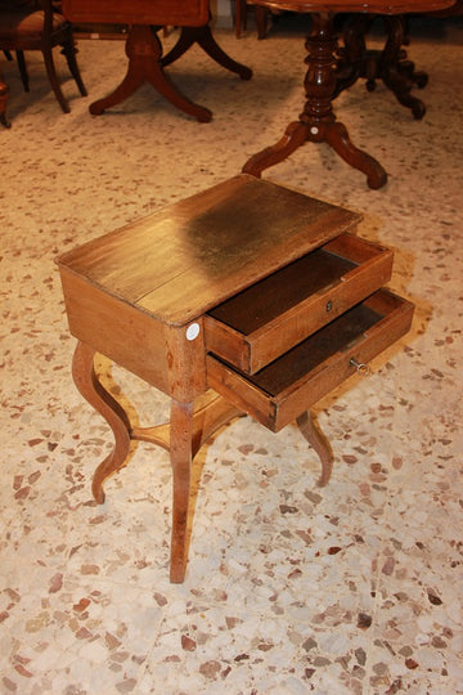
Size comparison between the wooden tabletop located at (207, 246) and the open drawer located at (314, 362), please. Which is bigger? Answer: the wooden tabletop
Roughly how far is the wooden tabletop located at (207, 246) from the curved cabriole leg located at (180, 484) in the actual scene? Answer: 0.51 metres
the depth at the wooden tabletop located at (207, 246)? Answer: 2.39 metres
